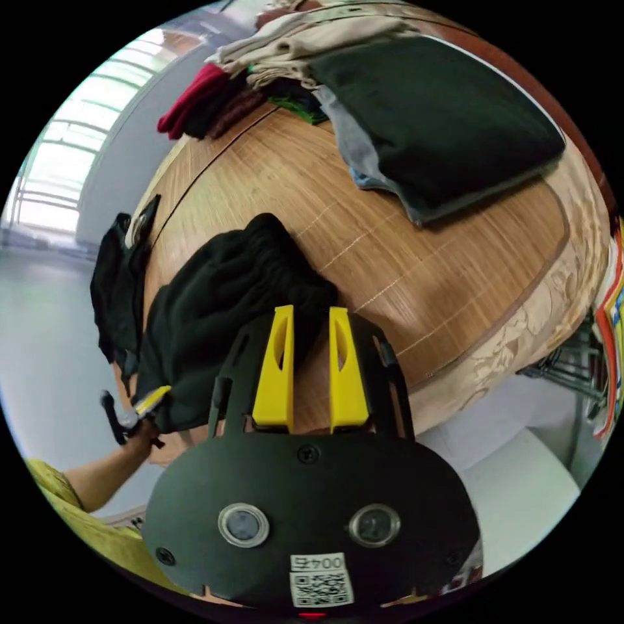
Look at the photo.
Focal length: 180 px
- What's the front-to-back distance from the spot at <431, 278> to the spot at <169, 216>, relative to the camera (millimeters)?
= 238
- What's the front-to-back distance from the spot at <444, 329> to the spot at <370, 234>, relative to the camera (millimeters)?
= 33
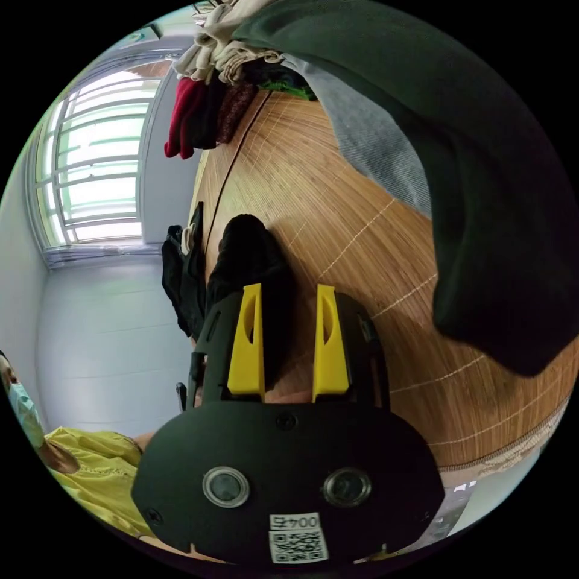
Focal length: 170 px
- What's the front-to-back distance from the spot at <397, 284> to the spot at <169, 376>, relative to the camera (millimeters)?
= 1323
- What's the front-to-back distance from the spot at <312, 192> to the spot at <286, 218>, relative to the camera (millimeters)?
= 38
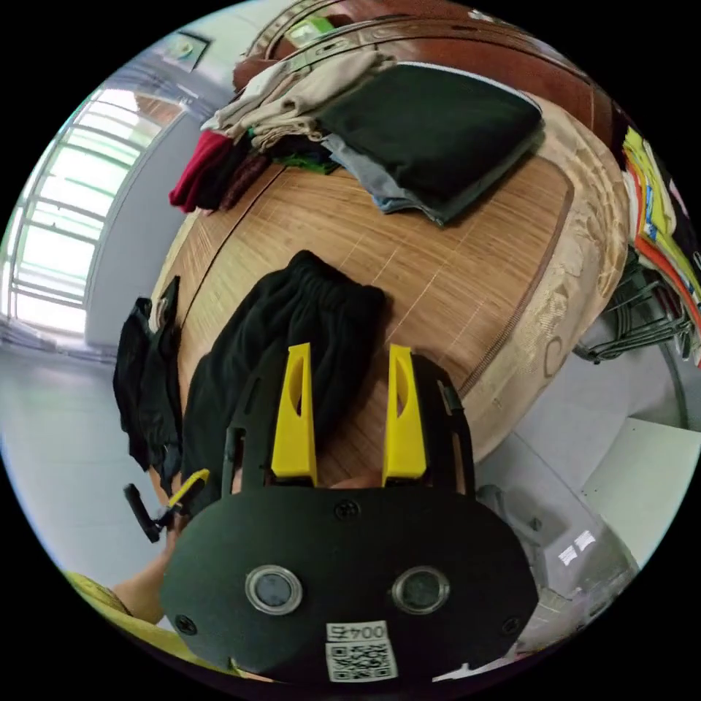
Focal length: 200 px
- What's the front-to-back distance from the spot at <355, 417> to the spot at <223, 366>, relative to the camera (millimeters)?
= 81
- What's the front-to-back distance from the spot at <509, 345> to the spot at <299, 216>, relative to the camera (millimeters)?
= 157
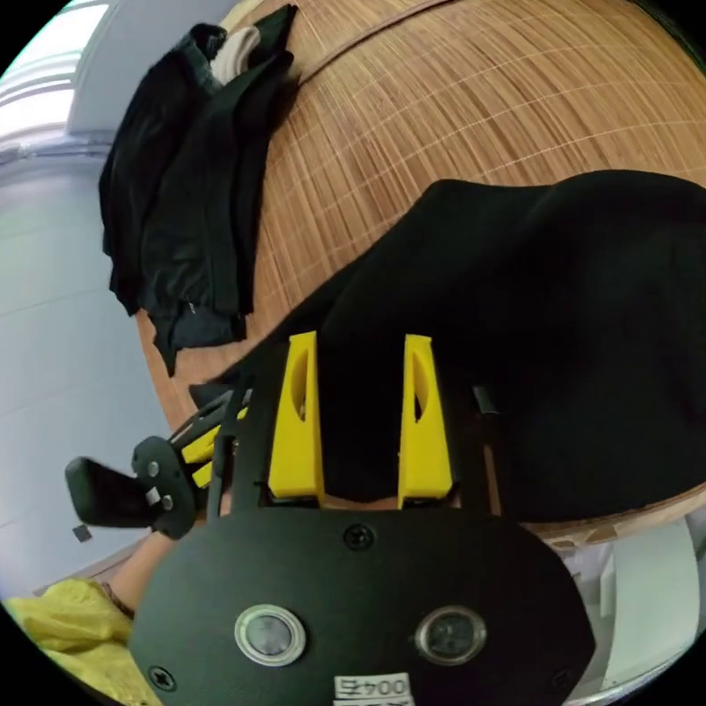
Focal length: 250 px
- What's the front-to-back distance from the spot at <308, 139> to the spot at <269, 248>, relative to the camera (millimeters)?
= 76
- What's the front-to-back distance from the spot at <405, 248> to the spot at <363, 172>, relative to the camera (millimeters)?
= 49
